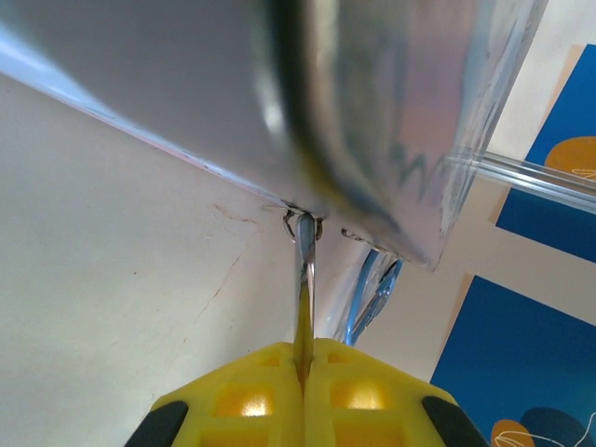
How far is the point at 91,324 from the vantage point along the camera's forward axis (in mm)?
106

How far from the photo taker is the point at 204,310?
0.16 meters

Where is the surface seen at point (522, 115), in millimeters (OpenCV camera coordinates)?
(394, -188, 638)

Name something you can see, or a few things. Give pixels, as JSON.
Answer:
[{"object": "key", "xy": [305, 289]}]

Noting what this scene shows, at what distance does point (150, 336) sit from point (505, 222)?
730mm

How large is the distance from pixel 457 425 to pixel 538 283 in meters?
0.71

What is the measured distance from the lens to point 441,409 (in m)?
0.06

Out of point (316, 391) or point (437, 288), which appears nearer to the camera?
point (316, 391)

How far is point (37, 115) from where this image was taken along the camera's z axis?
0.240 ft

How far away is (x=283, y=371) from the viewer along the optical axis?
0.07 meters

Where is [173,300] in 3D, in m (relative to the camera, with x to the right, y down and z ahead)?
(-0.046, 0.029, 0.136)

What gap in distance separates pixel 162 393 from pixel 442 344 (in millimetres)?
566

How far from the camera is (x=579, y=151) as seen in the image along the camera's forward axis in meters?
0.64

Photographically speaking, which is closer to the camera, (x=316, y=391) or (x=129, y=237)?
(x=316, y=391)

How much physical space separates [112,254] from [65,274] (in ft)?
0.04

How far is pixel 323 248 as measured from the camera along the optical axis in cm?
26.5

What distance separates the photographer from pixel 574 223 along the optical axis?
2.227 ft

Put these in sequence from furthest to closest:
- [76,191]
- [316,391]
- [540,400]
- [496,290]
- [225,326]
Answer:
[496,290], [540,400], [225,326], [76,191], [316,391]
